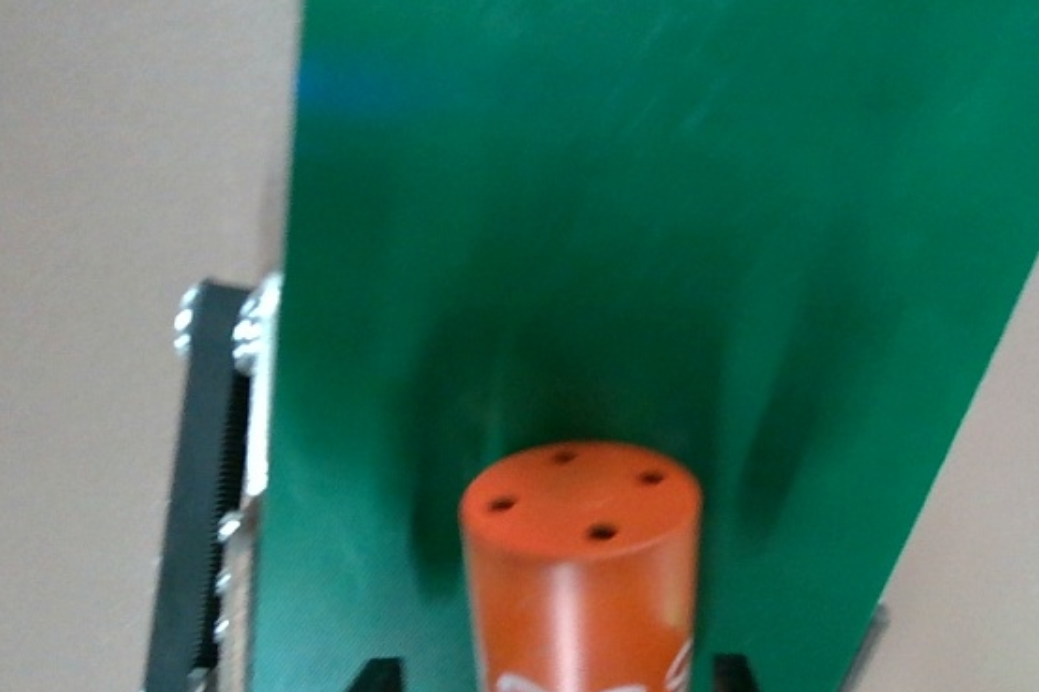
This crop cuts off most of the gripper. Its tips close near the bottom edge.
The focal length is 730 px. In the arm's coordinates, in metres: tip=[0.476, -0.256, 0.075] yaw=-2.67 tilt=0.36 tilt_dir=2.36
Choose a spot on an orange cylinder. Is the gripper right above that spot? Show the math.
Orange cylinder: at (582, 531)
Where the gripper would land: (560, 688)
Error right in the image ≈ 0.004 m
Error up in the image ≈ 0.055 m
Image right, in the arm's axes = (cos(yaw), sin(yaw)) = (cos(-2.67), sin(-2.67)) = (-0.891, -0.454)
Image up, in the arm's axes = (-sin(yaw), cos(yaw)) = (0.454, -0.891)
Move = error right · image right + error up · image up = 0.004 · (-0.891, -0.454) + 0.055 · (0.454, -0.891) = (0.021, -0.051) m
Goal = tip + move = (0.476, -0.256) + (0.021, -0.051) = (0.497, -0.307) m
Distance to move = √(0.021² + (-0.051)²) = 0.055 m
Lined up (within 0.02 m)? 0.055 ≥ 0.02, so no
